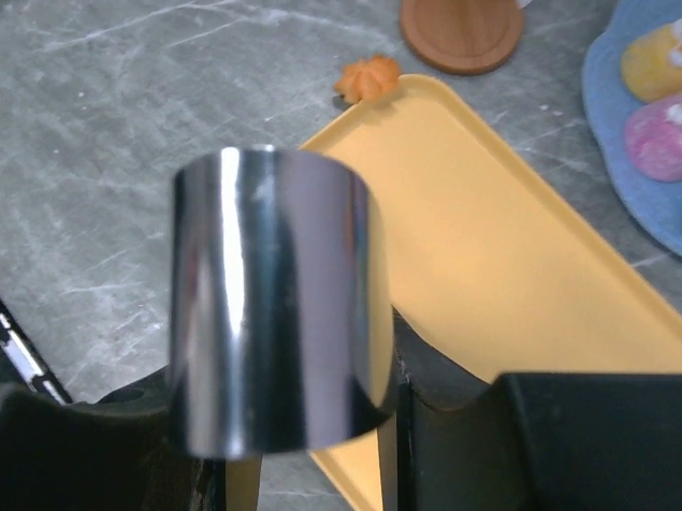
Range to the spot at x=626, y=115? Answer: 32.3 cm
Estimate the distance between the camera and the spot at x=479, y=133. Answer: 31.5 cm
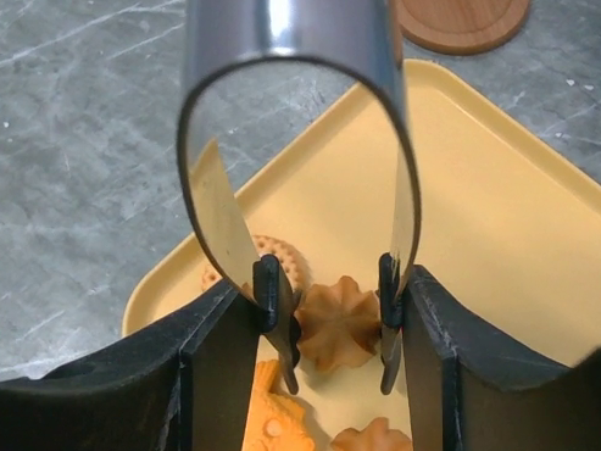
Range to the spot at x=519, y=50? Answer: 29.7 cm
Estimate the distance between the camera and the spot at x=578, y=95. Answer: 28.3 cm
